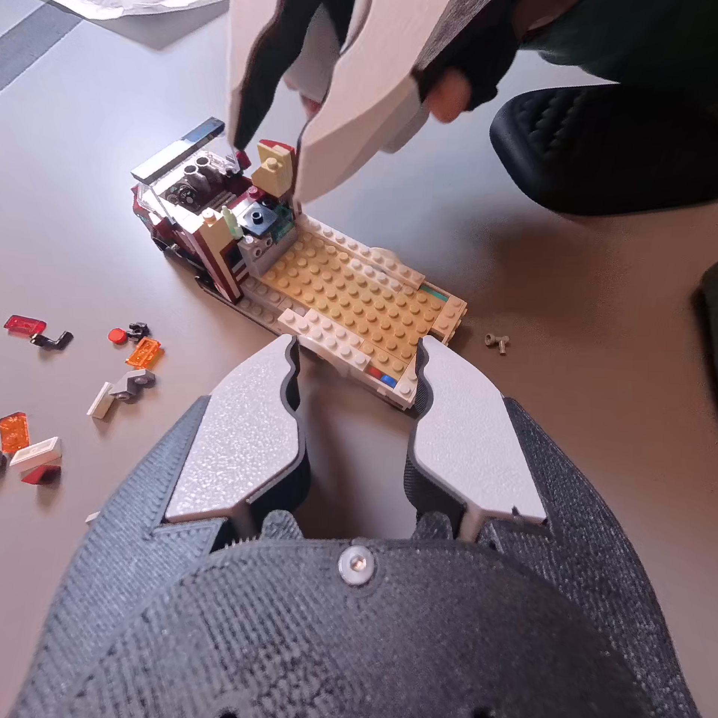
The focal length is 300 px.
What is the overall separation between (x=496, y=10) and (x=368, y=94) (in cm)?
4.1

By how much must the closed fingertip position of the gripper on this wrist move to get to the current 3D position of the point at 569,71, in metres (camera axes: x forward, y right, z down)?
(0.145, 0.203, -0.267)

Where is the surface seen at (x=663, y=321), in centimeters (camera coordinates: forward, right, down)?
(18.5, 18.7, -2.3)

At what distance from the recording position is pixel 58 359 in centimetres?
15.3

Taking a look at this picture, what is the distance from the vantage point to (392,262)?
162 mm

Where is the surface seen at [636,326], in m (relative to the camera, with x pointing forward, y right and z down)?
(0.182, 0.168, -0.020)

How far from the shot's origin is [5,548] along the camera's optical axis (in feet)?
0.396

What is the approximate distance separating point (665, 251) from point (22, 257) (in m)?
0.409

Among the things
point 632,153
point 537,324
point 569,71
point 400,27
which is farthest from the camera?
point 569,71

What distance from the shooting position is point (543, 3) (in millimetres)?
118

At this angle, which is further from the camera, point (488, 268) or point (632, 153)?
point (632, 153)

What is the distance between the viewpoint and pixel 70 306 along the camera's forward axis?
0.542ft

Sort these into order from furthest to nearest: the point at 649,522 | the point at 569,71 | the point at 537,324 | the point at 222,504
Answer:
the point at 569,71
the point at 537,324
the point at 649,522
the point at 222,504

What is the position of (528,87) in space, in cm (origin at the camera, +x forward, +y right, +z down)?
(28.0, 15.7, -25.2)

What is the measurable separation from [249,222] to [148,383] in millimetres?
94

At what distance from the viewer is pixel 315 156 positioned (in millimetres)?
109

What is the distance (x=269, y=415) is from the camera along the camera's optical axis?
0.276 ft

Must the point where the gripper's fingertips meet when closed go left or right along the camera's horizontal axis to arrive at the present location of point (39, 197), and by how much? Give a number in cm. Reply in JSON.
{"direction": "left", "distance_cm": 20.6}

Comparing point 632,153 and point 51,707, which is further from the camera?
point 632,153

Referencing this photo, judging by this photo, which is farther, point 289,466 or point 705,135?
point 705,135

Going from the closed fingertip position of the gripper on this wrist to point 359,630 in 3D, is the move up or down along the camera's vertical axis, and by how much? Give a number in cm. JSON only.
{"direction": "down", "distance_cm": 4.8}

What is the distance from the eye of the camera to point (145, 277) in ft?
0.576

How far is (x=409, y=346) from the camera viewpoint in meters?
0.147

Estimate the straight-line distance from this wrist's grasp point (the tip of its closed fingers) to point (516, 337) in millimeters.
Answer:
96

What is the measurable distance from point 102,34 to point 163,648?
460mm

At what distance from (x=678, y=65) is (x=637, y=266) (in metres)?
0.119

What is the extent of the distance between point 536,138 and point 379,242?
14.5 centimetres
